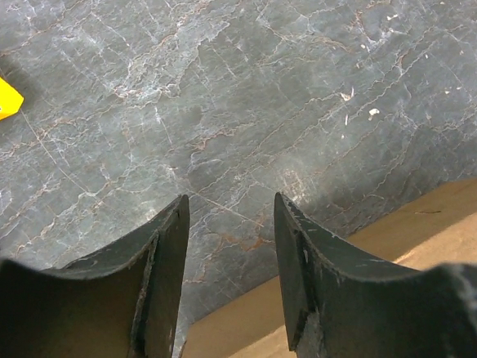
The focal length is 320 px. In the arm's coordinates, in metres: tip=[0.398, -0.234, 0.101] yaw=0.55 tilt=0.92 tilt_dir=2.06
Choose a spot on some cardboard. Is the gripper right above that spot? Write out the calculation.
Cardboard: pixel (445, 226)
Where the gripper would land: (222, 195)
Error right in the image ≈ 0.110 m
Error up in the image ≈ -0.014 m
Image right, in the arm's axes = (cos(yaw), sin(yaw)) = (cos(0.55), sin(0.55)) = (0.853, 0.523)
Image up, in the arm's axes = (-sin(yaw), cos(yaw)) = (-0.523, 0.853)
Move = error right × image right + error up × image up = 0.110 × (0.853, 0.523) + (-0.014) × (-0.523, 0.853) = (0.101, 0.046) m
Target = tip + move = (0.398, -0.234) + (0.101, 0.046) = (0.499, -0.188) m
Distance to move = √(0.101² + 0.046²) = 0.111 m
Lined up (within 0.02 m)? 0.111 ≥ 0.02, so no
